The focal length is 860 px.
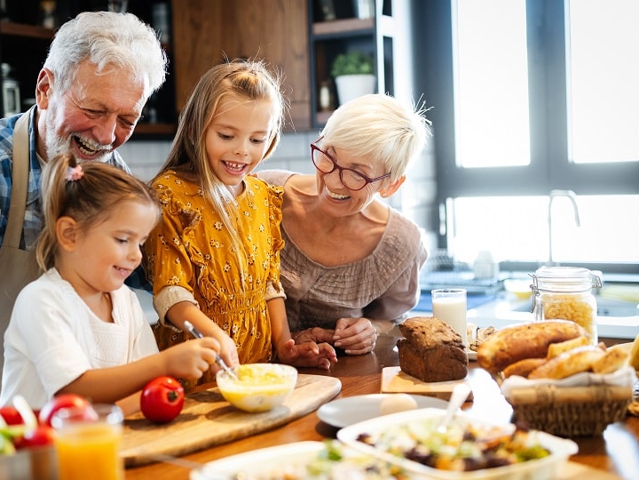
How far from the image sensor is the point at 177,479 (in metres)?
1.42

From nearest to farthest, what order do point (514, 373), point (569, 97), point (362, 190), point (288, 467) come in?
1. point (288, 467)
2. point (514, 373)
3. point (362, 190)
4. point (569, 97)

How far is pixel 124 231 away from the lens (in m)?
1.81

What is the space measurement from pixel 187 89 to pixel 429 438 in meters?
3.39

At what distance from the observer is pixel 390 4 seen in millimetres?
4483

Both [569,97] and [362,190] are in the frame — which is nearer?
[362,190]

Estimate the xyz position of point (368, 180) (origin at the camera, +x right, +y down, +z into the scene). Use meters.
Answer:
(0.14, -0.18, 2.54)

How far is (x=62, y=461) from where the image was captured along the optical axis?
3.76 feet

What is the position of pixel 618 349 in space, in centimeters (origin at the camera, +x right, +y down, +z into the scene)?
(56, 20, 163)

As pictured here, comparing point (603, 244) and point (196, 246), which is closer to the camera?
point (196, 246)

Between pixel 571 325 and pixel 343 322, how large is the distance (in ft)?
2.63

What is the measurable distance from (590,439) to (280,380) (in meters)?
0.61

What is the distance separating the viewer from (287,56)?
4.33m

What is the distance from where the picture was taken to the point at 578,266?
4.77 meters

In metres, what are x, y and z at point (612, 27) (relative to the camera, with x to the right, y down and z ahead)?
(1.54, -1.12, 4.60)

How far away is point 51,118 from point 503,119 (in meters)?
3.46

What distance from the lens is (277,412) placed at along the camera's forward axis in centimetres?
176

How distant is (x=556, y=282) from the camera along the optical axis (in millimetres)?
2085

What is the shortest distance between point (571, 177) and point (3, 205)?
3.54 m

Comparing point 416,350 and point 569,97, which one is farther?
point 569,97

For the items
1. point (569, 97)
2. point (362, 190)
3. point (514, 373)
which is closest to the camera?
point (514, 373)

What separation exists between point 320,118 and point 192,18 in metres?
0.87

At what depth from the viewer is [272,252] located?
98.2 inches
